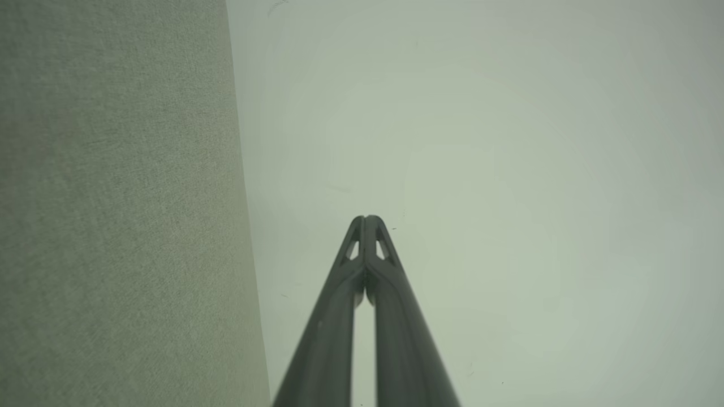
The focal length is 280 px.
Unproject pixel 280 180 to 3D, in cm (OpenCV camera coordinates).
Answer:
(-15.6, -3.0, 53.9)

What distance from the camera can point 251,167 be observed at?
532 millimetres

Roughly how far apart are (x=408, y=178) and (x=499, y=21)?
0.298 meters

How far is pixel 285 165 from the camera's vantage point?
20.85 inches

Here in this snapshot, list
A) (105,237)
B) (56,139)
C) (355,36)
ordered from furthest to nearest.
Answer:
(355,36) → (105,237) → (56,139)

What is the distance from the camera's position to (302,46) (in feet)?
1.504

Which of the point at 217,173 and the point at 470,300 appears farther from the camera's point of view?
the point at 470,300

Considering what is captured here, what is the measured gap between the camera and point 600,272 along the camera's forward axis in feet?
1.838

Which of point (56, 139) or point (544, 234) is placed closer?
point (56, 139)

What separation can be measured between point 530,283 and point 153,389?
2.162 ft

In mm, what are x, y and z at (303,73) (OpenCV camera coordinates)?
(-98, -211, 473)

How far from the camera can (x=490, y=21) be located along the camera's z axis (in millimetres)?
434

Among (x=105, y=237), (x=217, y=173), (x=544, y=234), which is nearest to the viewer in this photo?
(x=105, y=237)

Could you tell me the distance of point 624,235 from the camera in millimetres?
527

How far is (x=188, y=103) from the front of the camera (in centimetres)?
17.0

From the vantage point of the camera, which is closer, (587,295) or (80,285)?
(80,285)

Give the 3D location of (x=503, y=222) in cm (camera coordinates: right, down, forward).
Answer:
(28.6, 5.3, 54.7)

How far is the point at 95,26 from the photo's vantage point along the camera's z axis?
10.9 cm

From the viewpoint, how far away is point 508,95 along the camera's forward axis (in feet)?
1.541

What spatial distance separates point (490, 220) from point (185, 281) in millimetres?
526

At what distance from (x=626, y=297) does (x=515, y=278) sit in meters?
0.254

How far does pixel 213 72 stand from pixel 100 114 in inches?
3.91

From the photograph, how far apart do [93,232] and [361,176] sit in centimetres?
43.7
